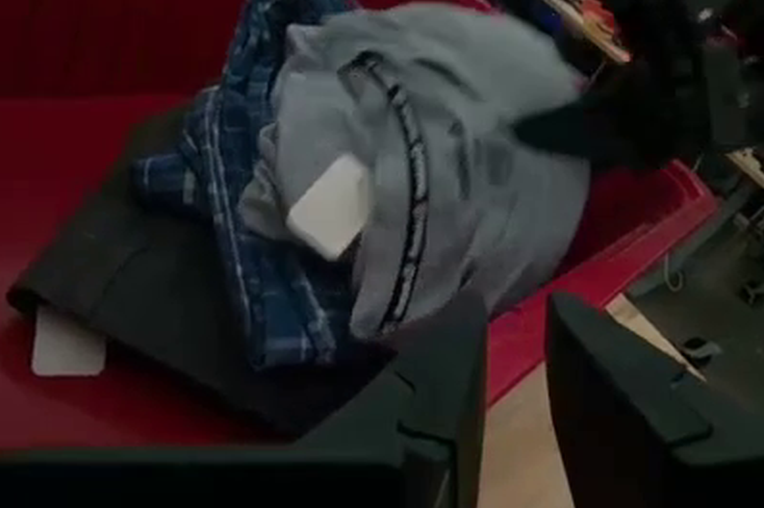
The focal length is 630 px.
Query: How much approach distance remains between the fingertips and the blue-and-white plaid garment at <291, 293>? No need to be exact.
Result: 21 cm
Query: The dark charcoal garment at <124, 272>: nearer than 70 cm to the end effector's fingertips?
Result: Yes
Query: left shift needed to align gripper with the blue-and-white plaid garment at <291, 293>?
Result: Yes
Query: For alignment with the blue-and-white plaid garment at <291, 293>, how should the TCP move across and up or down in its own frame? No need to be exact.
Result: 11 cm left, 10 cm down
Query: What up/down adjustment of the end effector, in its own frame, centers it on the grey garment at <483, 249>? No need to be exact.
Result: 8 cm down
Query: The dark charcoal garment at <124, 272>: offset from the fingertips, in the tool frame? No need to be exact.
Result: 20 cm left, 9 cm down, 21 cm forward
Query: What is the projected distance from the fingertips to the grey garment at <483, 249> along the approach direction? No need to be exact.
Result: 22 cm
